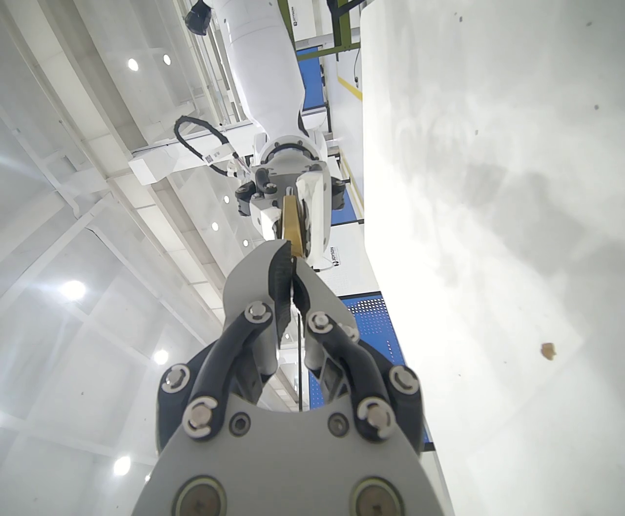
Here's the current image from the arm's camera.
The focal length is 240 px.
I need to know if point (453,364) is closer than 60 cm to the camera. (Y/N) Y
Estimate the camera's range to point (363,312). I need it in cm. roughly 260.4 cm
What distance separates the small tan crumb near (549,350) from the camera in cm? roughly 14.3 cm
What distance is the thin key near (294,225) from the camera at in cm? roughly 14.7 cm
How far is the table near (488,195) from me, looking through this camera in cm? roughly 18.7 cm
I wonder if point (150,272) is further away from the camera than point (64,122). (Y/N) Y
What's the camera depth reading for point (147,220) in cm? roughly 354.2 cm
